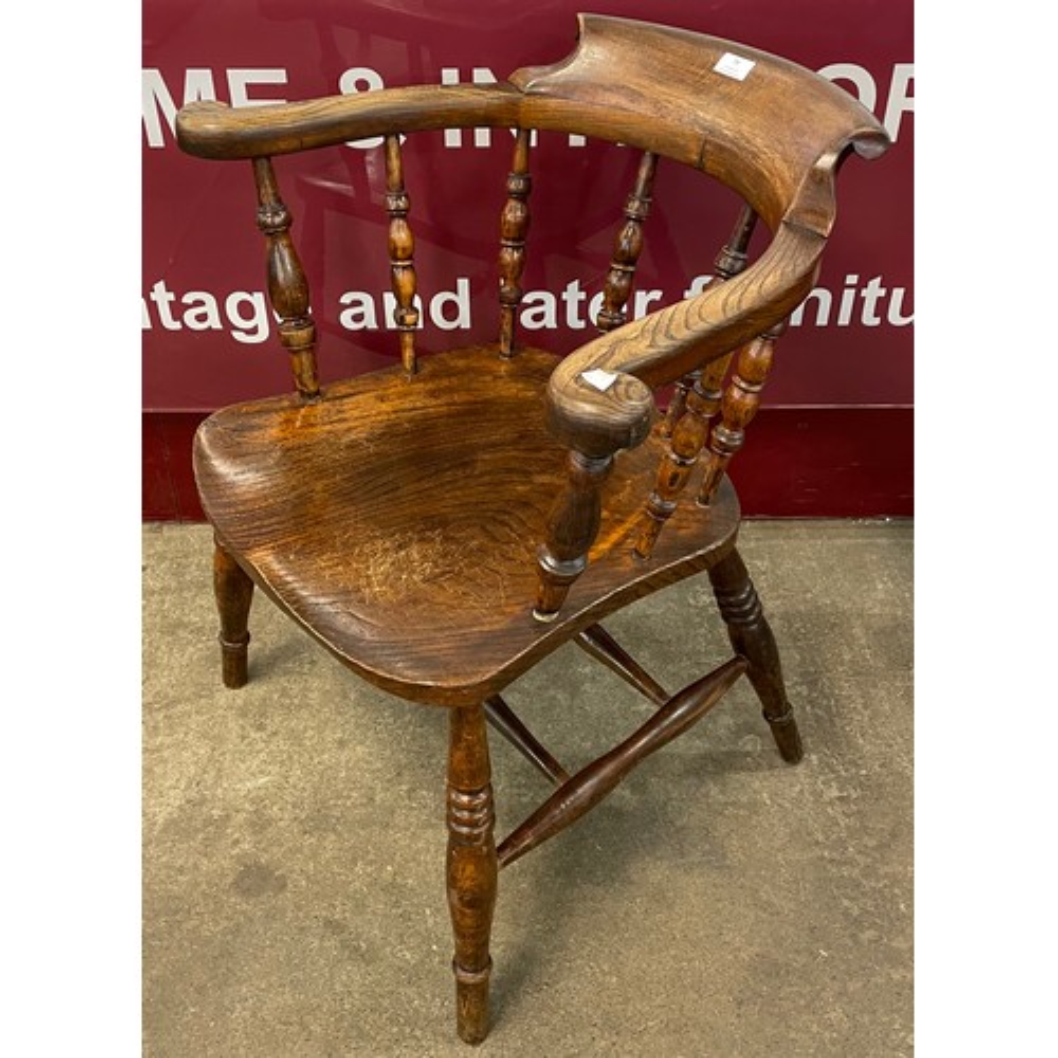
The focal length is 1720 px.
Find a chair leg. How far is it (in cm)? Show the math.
Pixel: (472, 866)
Edges: (468, 709), (472, 1040)
Size in the image = √((472 − 468)² + (1040 − 709)²) = 331 px
Real size ≈ 29.7 cm
Distance = focal length × real size ÷ size in the image = 1720 × 29.7 ÷ 331 = 154.3 cm
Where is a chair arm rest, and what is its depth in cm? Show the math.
Pixel: (341, 119)
Edges: (176, 136), (519, 98)
Size in the image = √((519 − 176)² + (136 − 98)²) = 345 px
Real size ≈ 31.3 cm
Distance = focal length × real size ÷ size in the image = 1720 × 31.3 ÷ 345 = 156.0 cm
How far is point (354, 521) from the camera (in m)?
1.575
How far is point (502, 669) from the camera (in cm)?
145.3
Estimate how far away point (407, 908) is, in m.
1.778
